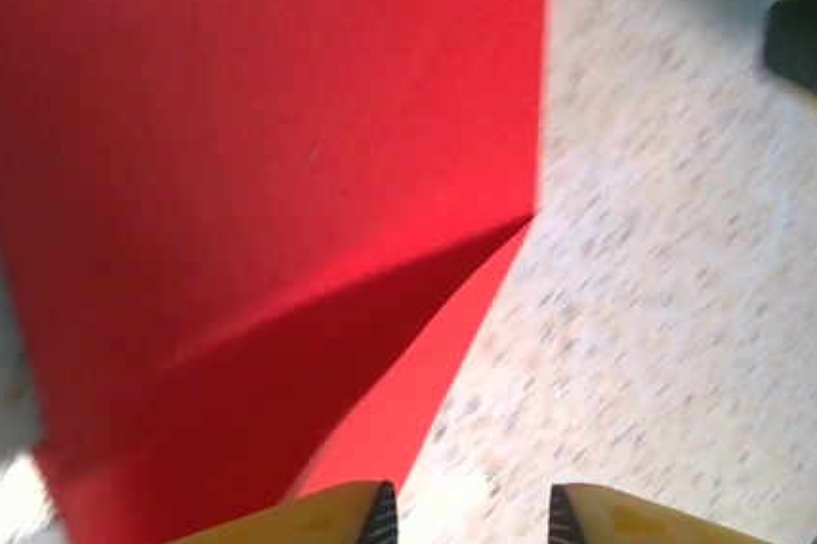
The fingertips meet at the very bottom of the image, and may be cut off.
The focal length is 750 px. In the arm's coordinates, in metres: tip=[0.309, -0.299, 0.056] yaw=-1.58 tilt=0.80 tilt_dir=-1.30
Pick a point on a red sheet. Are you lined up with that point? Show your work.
Red sheet: pixel (239, 18)
Going straight down, the gripper lands at: (281, 395)
Error right in the picture ≈ -0.002 m
Error up in the picture ≈ 0.061 m
Picture right, in the arm's axes = (cos(yaw), sin(yaw)) = (cos(-1.58), sin(-1.58)) = (-0.009, -1.000)
Picture up, in the arm's axes = (-sin(yaw), cos(yaw)) = (1.000, -0.009)
Move = error right · picture right + error up · picture up = -0.002 · (-0.009, -1.000) + 0.061 · (1.000, -0.009) = (0.061, 0.001) m
Goal = tip + move = (0.309, -0.299) + (0.061, 0.001) = (0.370, -0.298) m
Distance to move = √(0.061² + 0.001²) = 0.061 m
Lined up (within 0.02 m)? 0.061 ≥ 0.02, so no
